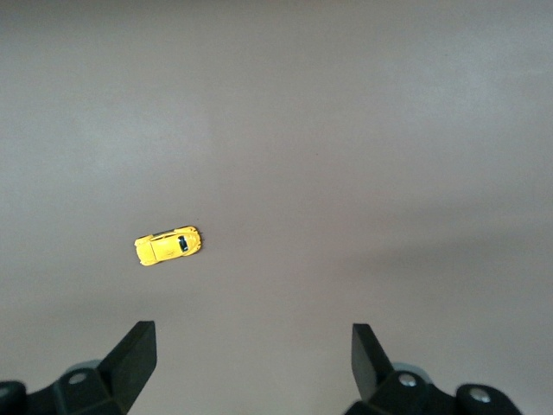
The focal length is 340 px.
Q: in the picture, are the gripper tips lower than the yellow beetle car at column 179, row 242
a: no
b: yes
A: b
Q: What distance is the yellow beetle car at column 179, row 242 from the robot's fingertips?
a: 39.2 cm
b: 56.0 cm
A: a
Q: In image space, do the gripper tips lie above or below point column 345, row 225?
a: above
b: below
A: b
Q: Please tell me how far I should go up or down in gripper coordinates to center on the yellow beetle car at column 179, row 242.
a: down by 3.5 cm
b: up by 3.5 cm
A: a
